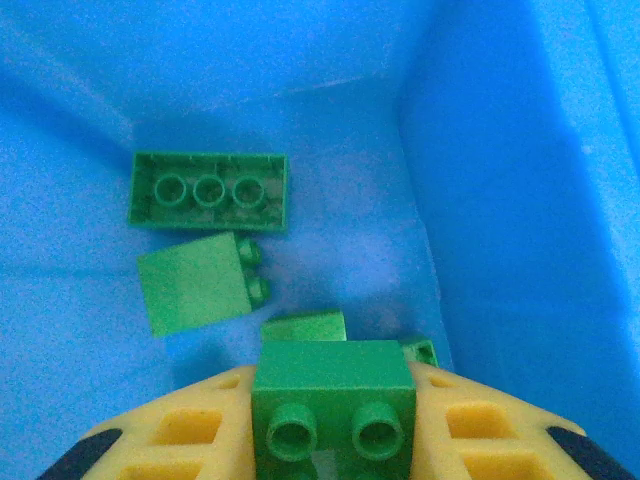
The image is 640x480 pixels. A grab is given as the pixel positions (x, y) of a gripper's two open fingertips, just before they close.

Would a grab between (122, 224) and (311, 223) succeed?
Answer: No

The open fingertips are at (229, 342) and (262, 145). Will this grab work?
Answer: Yes

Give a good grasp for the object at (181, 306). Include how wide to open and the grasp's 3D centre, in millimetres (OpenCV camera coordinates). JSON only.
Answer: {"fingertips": [[170, 141], [266, 320]], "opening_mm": 90, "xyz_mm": [-47, -5, 171]}

